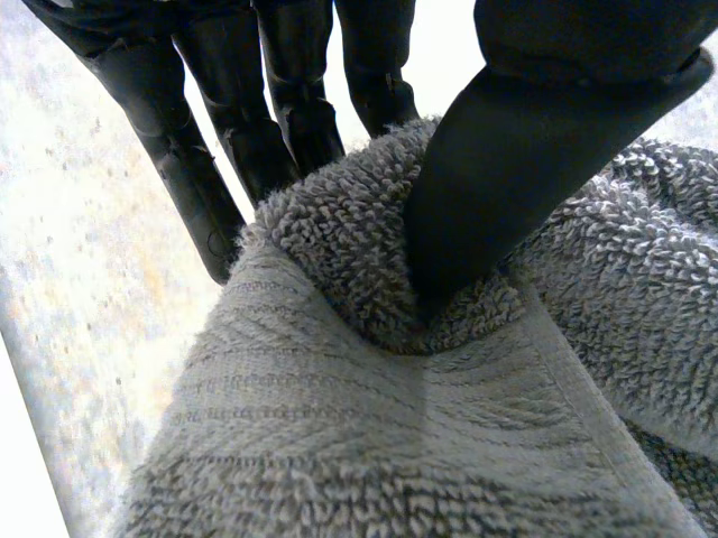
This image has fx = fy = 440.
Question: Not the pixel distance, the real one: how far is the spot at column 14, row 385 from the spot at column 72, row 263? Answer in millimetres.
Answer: 191 millimetres

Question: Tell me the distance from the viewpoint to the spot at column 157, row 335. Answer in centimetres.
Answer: 66.6 centimetres

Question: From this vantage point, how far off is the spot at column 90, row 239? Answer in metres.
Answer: 0.684 metres

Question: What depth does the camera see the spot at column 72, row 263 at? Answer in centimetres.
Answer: 67.4 centimetres

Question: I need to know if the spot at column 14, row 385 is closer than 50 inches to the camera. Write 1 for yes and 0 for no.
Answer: 1

